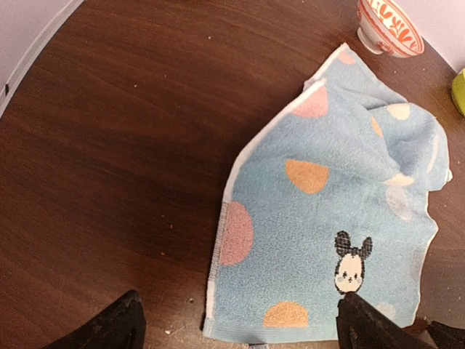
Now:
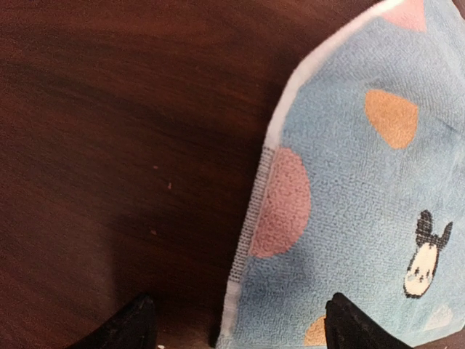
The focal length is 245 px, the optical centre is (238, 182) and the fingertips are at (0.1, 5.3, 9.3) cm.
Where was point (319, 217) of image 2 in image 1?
[259, 240]
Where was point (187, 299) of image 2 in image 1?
[184, 295]
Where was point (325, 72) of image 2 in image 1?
[255, 156]
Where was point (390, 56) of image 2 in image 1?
[292, 141]
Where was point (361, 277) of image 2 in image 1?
[296, 278]
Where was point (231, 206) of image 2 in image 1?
[206, 236]
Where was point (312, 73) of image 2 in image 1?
[247, 157]
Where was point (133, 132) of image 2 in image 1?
[148, 196]
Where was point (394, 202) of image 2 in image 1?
[312, 227]
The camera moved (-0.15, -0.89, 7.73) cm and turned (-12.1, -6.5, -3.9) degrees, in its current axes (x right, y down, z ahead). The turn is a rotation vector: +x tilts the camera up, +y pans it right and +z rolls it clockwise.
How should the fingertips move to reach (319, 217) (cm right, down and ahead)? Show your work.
Same point in image 1: (259, 240)
Lens distortion: small
Corrected for the turn = (259, 240) rotated by (12.1, 6.5, 3.9) degrees = (284, 190)
Shift in x = 284 − 319 = -35 px
Pixels from centre = 284 − 238 = 46 px
Depth = (focal length × move right − pixels from centre × move ahead) / shift = (245 × (-0.15) − 46 × 7.73) / (-35) = (-36.75 − 355.58) / (-35) = -392.33 / (-35) = 11.2 cm
Right of the camera ≈ 3.9 cm
Down from the camera ≈ 1.7 cm
From the fingertips = (right, down, depth) − fingertips = (3.9, 1.7, 11.2) − (0.1, 5.3, 9.3) = (3.8, -3.6, 1.9) cm
Between the fingers? no
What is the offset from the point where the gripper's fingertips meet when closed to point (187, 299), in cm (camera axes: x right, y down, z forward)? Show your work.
Same point in image 1: (184, 295)
Lens distortion: noticeable, but triangulation still works here
Corrected for the turn = (184, 295) rotated by (12.1, 6.5, 3.9) degrees = (210, 233)
Shift in y = 233 − 299 = -66 px
Pixels from centre = 233 − 182 = 51 px
Depth = (focal length × move down − pixels from centre × move ahead) / shift = (245 × (-0.89) − 51 × 7.73) / (-66) = (-218.05 − 394.23) / (-66) = -612.28 / (-66) = 9.3 cm
Right of the camera ≈ -2.1 cm
Down from the camera ≈ 4.9 cm
From the fingertips = (right, down, depth) − fingertips = (-2.1, 4.9, 9.3) − (0.1, 5.3, 9.3) = (-2.2, -0.4, 0.0) cm
Between the fingers? maybe
